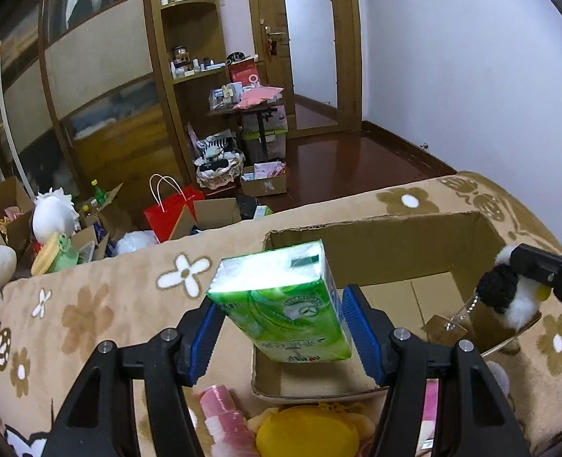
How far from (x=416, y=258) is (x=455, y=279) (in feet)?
0.278

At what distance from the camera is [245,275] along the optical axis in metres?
0.097

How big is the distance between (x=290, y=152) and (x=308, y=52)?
0.880 meters

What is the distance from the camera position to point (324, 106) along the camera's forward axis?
1.826 metres

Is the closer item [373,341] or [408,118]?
[373,341]

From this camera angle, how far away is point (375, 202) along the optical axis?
1.302ft

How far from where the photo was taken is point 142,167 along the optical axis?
45.36 inches

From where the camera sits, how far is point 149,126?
3.390 ft

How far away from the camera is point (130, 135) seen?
102.7 centimetres

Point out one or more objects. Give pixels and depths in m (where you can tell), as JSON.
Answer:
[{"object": "black-and-white plush keychain", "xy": [510, 291]}, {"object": "red bag", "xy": [169, 212], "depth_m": 0.742}, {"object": "green tissue pack", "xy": [285, 303], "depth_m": 0.087}, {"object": "pink roll", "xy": [228, 423], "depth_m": 0.146}, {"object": "yellow plush", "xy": [307, 436]}]

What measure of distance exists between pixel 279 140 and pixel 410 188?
1199 mm

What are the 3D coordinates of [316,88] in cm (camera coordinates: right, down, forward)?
(29.9, -118.7, 170.6)

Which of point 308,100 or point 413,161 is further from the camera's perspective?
point 308,100

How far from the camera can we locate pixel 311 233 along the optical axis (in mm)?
216

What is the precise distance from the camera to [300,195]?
50.66 inches

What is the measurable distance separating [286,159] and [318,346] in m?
1.627

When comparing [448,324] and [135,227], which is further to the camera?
[135,227]

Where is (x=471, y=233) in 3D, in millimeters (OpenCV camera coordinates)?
(223, 6, 206)
